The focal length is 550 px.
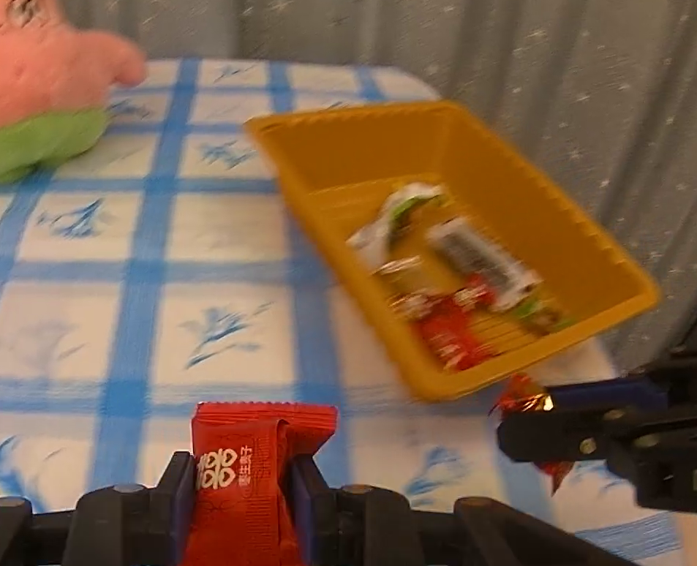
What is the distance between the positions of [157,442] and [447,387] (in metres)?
0.157

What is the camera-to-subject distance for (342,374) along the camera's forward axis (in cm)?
33.6

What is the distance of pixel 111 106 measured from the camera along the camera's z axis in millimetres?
557

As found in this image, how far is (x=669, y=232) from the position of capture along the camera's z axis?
1.117 m

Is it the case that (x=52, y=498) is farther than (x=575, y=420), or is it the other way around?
(x=52, y=498)

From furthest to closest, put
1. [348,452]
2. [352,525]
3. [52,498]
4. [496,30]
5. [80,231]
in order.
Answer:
[496,30], [80,231], [348,452], [52,498], [352,525]

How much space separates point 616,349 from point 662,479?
4.483 ft

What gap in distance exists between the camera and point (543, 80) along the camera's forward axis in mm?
875

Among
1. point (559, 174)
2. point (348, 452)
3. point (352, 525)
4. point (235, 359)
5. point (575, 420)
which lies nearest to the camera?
point (352, 525)

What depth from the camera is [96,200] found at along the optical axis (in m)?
0.420

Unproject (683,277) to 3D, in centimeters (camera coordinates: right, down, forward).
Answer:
(82.9, -3.2, 115.9)

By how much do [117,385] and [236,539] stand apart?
0.203m

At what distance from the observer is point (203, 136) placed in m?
0.525

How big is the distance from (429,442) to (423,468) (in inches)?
0.75

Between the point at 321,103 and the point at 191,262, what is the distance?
1.048 ft

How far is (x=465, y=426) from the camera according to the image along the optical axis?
1.054 ft

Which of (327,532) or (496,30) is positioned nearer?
(327,532)

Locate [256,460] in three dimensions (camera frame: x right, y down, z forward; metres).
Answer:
(-0.023, 0.046, 0.134)

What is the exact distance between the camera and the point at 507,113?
0.909 metres

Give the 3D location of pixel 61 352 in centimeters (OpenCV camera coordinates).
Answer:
(-17.9, 4.2, 30.7)

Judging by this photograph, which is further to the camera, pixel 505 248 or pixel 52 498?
pixel 505 248

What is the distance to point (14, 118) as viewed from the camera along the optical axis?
1.206ft

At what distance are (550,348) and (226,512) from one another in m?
0.221
